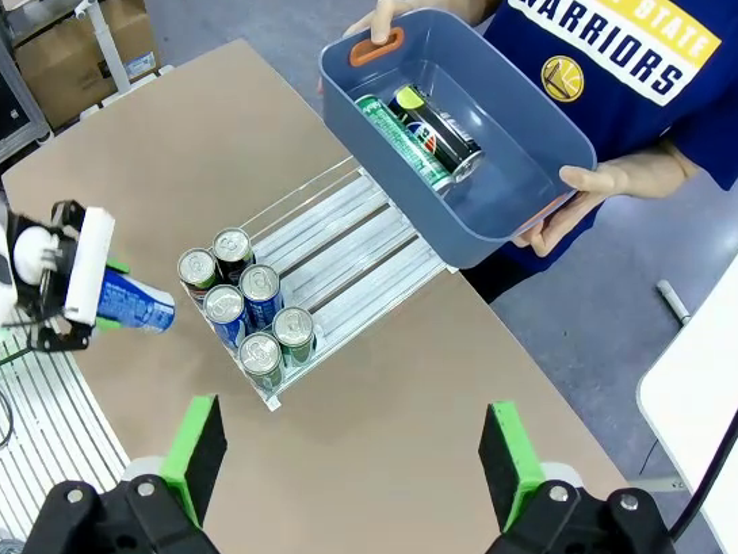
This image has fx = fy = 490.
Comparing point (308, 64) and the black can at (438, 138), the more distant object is point (308, 64).
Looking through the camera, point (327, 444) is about 26 inches away.
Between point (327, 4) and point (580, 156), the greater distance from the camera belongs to point (327, 4).
